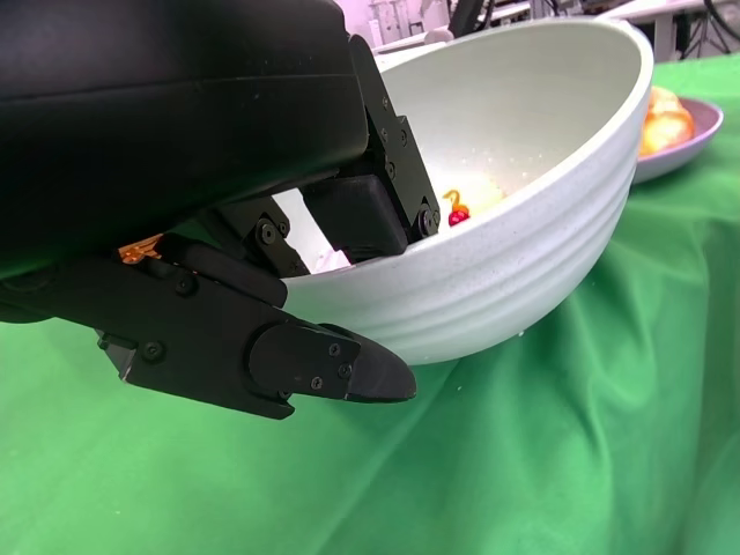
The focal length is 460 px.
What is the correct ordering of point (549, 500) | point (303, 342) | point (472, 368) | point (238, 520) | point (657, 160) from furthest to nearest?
point (657, 160) > point (472, 368) > point (238, 520) > point (549, 500) > point (303, 342)

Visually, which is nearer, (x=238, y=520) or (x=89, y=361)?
(x=238, y=520)

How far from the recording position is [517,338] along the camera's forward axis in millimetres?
207

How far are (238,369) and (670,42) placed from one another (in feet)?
6.343

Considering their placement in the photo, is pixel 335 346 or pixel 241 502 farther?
pixel 241 502

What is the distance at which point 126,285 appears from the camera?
73 millimetres

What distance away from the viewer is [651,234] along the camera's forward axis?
259 mm

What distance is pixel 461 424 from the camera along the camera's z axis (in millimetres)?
178

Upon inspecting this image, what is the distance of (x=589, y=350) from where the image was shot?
19.0 cm

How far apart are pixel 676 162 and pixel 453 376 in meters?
0.229

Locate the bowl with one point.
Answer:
(520, 243)

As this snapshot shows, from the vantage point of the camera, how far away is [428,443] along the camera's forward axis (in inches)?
6.96

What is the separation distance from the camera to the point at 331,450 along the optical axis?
187 millimetres

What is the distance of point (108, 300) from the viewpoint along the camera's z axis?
72 mm

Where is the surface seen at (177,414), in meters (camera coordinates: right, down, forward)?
(-0.103, 0.070, 0.231)

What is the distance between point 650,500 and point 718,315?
0.104m

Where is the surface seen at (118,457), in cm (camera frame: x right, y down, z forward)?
(-12.5, 8.6, 21.5)

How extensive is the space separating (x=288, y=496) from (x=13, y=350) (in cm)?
29.9
